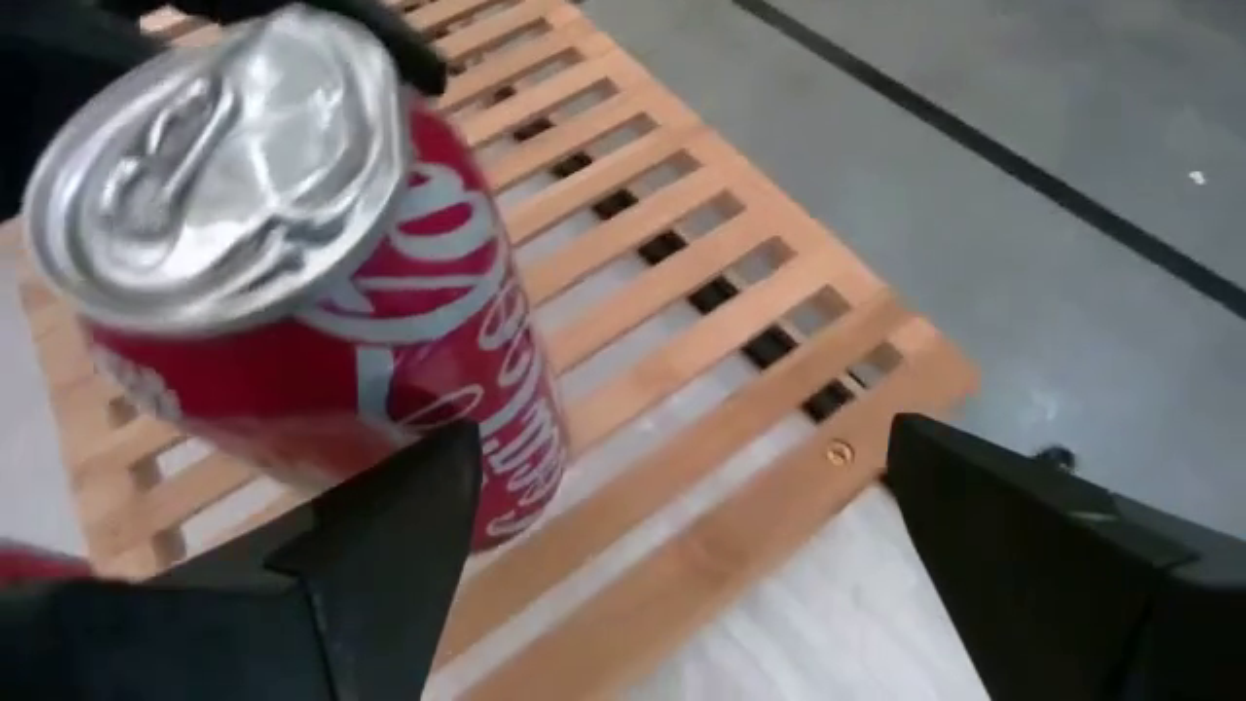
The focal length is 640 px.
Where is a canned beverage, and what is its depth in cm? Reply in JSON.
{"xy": [265, 232], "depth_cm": 7.5}
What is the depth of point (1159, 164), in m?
1.529
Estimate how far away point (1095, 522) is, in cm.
7.0
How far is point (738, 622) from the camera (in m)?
0.328
